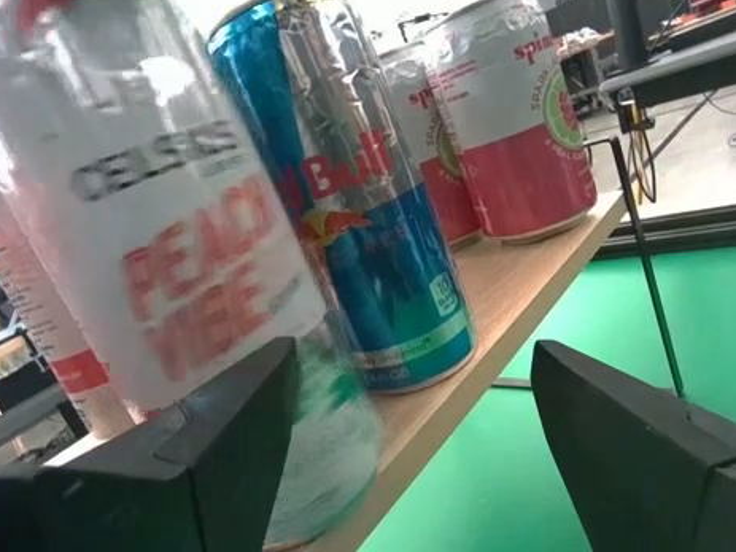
If the camera were pointing due north, would the silver-and-blue beverage can at pixel (294, 59) be east or west of the pink-labelled can at pixel (496, 80)?
Answer:
West
Pushing the silver-and-blue beverage can at pixel (294, 59) in a straight line until it touches the pink-labelled can at pixel (496, 80): which way does the silver-and-blue beverage can at pixel (294, 59) travel in the camera's view, left or right?
Answer:
Right
